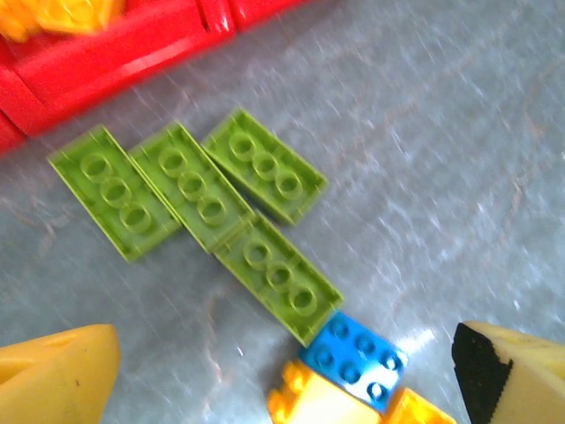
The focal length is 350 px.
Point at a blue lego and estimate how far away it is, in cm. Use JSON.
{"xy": [355, 358], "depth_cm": 17.6}
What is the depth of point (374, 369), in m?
0.177
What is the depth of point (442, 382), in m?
0.200
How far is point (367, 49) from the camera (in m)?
0.237
